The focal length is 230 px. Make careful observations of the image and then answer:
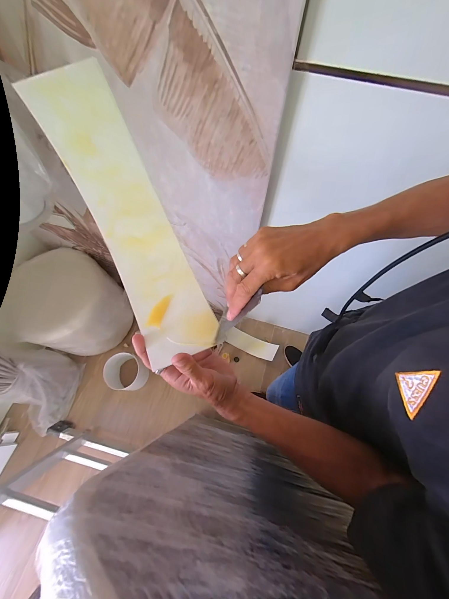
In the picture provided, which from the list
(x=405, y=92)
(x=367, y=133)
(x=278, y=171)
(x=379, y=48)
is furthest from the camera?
(x=278, y=171)

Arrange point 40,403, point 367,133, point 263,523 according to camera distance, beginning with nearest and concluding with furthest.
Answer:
point 263,523 → point 367,133 → point 40,403

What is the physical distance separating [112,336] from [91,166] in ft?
3.687

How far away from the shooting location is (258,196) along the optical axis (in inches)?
22.48

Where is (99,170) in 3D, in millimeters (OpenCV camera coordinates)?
(-179, -184, 334)

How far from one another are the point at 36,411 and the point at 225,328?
151.3 centimetres

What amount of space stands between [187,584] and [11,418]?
1.629 m

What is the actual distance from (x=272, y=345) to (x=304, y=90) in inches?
46.17

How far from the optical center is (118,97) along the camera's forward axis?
0.430 m

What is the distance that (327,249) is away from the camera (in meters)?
0.261

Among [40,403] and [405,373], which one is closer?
[405,373]

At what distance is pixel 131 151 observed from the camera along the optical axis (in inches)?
13.19

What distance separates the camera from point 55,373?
45.17 inches

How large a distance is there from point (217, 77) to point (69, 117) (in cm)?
23.6

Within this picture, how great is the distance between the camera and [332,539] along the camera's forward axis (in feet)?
0.889

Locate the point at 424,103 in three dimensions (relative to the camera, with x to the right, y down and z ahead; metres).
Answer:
(0.320, -0.315, 0.374)

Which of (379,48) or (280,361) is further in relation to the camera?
(280,361)

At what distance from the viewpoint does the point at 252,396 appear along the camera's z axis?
0.357 m

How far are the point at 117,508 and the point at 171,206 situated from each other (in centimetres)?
65.4

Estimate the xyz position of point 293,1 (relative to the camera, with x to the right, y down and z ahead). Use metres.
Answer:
(0.086, -0.372, 0.292)

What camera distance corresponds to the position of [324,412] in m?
0.388

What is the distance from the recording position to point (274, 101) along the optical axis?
0.386 m

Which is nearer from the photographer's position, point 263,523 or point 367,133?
point 263,523
